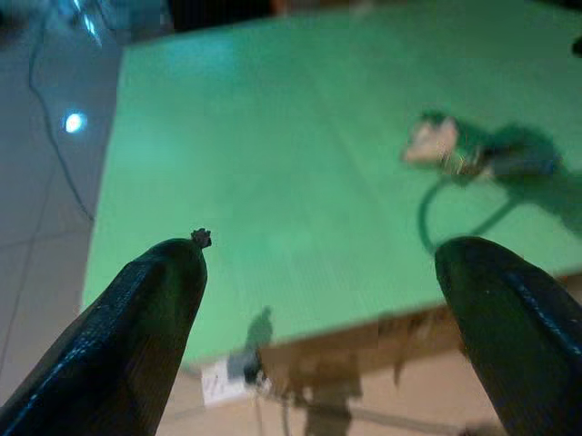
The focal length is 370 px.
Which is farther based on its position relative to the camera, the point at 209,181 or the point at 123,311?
the point at 209,181

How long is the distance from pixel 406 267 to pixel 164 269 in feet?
0.693

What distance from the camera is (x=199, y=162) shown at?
0.347 metres

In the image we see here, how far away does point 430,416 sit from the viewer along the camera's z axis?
2.288ft

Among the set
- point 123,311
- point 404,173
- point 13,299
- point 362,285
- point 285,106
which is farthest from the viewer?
point 13,299

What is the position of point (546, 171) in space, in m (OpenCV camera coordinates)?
(0.212, -0.041, 0.309)

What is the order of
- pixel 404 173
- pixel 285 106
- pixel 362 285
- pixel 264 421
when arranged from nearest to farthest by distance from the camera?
pixel 362 285 → pixel 404 173 → pixel 285 106 → pixel 264 421

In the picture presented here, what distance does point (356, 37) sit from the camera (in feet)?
1.602

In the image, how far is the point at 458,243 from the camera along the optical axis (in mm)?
95

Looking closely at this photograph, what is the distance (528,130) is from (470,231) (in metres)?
0.145

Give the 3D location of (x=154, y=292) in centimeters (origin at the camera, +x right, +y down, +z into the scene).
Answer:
(-2.8, 1.4, 7.1)

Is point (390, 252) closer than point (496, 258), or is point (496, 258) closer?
point (496, 258)

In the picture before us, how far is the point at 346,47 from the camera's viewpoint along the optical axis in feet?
1.549

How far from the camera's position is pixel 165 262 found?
0.264 feet

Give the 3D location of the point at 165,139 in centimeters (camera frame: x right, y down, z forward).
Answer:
(-13.5, -8.2, 37.5)

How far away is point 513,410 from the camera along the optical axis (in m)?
0.069

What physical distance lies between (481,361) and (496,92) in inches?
15.43

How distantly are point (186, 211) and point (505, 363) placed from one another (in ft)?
0.896

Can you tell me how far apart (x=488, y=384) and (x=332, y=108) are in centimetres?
34.6

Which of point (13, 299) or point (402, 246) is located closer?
point (402, 246)

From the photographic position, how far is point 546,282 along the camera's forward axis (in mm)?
70

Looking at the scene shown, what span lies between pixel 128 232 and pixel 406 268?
21.9 centimetres

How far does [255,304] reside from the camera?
0.806ft
